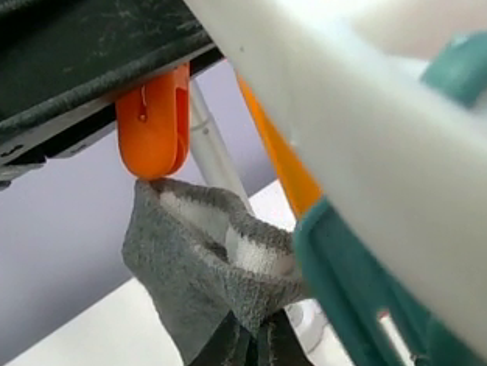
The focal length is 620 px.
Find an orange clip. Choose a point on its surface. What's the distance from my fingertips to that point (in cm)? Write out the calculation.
Where the fingertips would meet: pixel (258, 321), depth ≈ 14.9 cm
Orange clip: pixel (154, 111), depth ≈ 14.6 cm
Ahead = object depth − fingertip depth = 14.6 − 14.9 = -0.3 cm
Right of the fingertips ≈ -2.5 cm
Down from the fingertips ≈ -5.0 cm
Total distance = √(ahead² + right² + down²) = √((-0.3)² + (-2.5)² + (-5.0)²) = 5.6 cm
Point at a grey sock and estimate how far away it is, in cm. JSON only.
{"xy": [206, 259], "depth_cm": 14.3}
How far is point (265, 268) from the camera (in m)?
0.135
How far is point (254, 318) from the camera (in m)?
0.133
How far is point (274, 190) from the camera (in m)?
0.714
